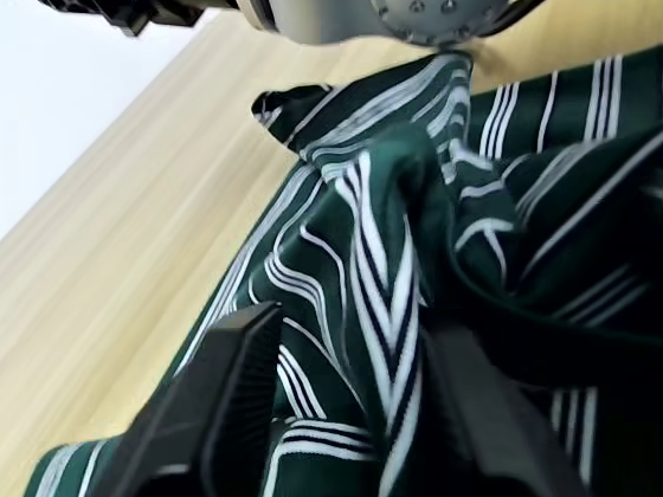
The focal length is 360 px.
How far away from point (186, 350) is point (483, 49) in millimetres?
258

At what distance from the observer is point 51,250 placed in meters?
0.424

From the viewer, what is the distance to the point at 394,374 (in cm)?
6.6

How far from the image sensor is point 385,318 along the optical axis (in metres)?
0.070

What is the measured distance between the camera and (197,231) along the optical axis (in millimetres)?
273

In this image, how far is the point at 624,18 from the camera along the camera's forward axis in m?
0.188

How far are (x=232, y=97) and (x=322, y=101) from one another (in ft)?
0.783

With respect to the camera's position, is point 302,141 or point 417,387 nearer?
point 417,387

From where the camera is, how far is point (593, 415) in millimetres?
88

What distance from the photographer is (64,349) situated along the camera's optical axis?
259 millimetres

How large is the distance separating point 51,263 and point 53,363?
19.1 cm

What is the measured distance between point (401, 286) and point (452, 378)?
0.79 inches

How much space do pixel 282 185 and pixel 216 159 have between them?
0.124 meters

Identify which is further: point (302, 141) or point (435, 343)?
point (302, 141)

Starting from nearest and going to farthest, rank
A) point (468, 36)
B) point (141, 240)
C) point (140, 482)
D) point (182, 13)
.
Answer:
point (140, 482) < point (468, 36) < point (182, 13) < point (141, 240)

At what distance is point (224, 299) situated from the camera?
0.204 metres

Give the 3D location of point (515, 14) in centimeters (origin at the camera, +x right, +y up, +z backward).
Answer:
(9.0, 11.5, -18.6)

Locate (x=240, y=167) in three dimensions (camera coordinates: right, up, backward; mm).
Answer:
(-76, 67, -304)

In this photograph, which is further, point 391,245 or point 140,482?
point 391,245

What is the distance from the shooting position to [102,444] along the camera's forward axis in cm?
17.1

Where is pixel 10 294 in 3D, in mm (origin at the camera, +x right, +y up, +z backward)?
(-374, -53, -409)

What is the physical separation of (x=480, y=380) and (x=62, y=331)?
1.075 feet

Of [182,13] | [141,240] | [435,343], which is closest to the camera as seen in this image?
[435,343]
